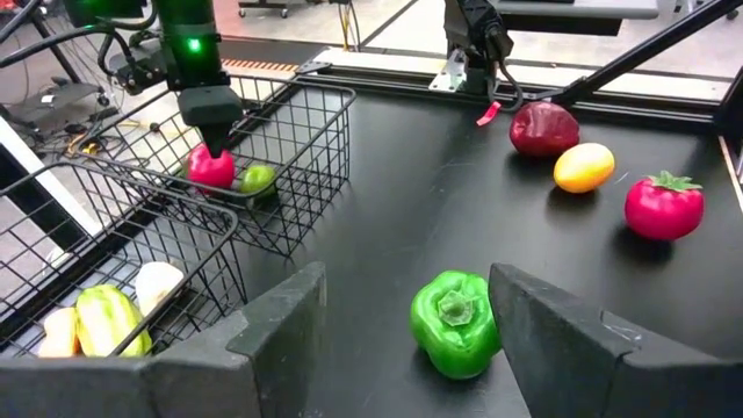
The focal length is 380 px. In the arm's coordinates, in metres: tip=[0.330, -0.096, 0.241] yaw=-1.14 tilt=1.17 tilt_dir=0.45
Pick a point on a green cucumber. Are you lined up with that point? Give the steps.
Green cucumber: at (107, 319)
Spot straight below the gripper: below the image
Offset right in the image ≈ -0.274 m
Offset up in the image ≈ 0.120 m
Image right, in the arm's axes = (cos(yaw), sin(yaw)) = (cos(-1.14), sin(-1.14)) = (0.418, -0.909)
Image up, in the arm's axes = (-sin(yaw), cos(yaw)) = (0.909, 0.418)
Move = offset right × image right + offset up × image up = -0.274 × (0.418, -0.909) + 0.120 × (0.909, 0.418) = (-0.005, 0.299) m
New position = tip + move = (0.330, -0.096) + (-0.005, 0.299) = (0.325, 0.203) m
Distance to move = √((-0.005)² + 0.299²) = 0.299 m
Lined up (within 0.02 m)? 0.299 ≥ 0.02, so no
